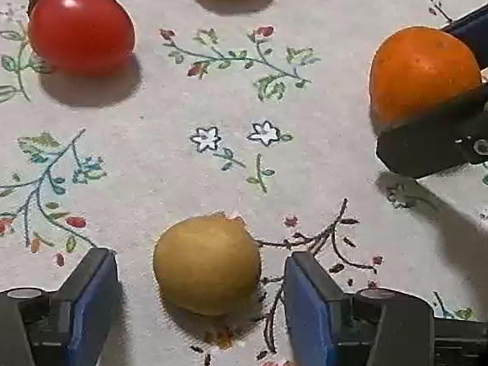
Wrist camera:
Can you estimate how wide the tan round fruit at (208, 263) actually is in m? 0.027
